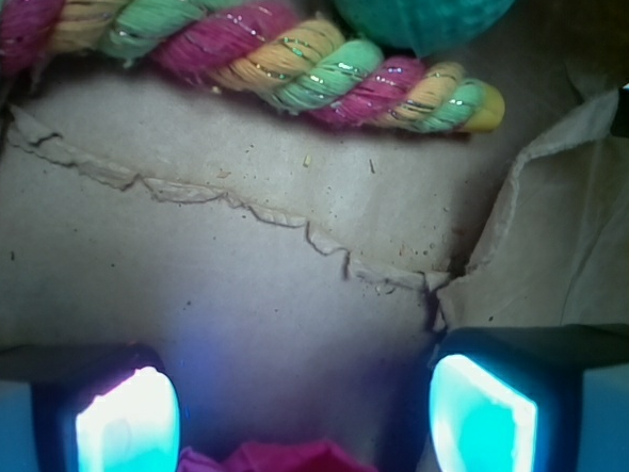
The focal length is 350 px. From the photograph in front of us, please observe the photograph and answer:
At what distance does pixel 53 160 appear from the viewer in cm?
6.1

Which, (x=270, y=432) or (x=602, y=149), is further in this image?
(x=602, y=149)

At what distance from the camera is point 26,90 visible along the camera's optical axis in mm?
58

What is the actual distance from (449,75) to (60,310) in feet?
0.31

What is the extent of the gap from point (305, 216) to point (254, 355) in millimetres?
33

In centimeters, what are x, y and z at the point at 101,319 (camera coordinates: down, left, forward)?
(1.6, 4.1, 6.4)

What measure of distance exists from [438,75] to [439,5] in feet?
0.06

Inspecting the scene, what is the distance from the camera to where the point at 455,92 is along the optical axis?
82 millimetres

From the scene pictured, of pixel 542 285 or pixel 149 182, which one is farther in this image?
pixel 542 285

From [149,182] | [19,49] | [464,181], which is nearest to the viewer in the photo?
[19,49]

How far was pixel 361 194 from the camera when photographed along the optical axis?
0.09 meters

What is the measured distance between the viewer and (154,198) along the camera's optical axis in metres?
0.07

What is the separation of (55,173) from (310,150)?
5.2cm

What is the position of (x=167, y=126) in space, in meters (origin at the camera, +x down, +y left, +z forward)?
(-0.023, 0.030, 0.070)

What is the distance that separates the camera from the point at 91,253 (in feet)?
0.21

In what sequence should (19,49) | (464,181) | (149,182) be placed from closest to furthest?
(19,49)
(149,182)
(464,181)

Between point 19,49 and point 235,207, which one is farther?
point 235,207

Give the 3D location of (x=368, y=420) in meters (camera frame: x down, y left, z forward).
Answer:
(0.047, -0.014, 0.088)

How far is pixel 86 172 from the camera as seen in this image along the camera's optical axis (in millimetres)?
63

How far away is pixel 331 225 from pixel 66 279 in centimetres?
5.6

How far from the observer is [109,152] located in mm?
65

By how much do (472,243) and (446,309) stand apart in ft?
0.07

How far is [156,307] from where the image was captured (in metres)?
0.07
